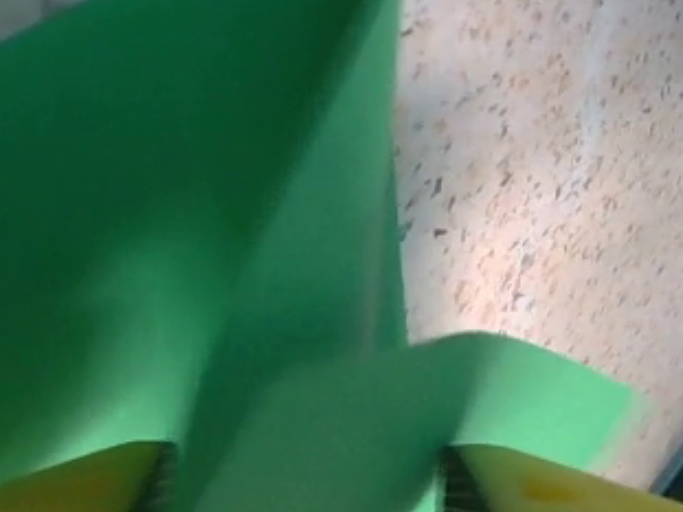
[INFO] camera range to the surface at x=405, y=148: 5.1 inches
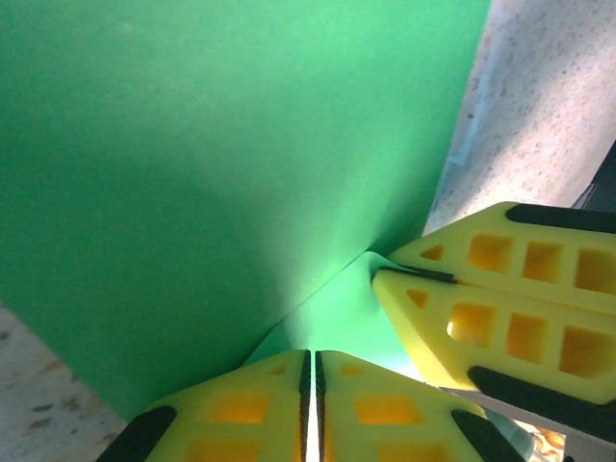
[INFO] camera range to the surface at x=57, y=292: 1.8 inches
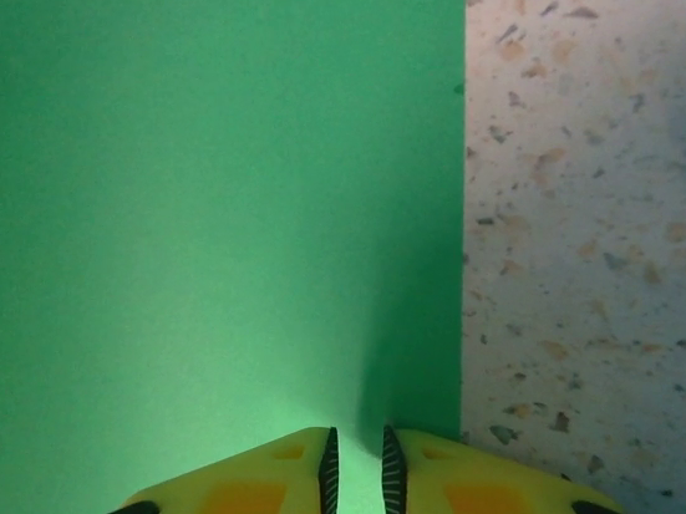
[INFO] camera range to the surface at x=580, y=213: 2.5 inches
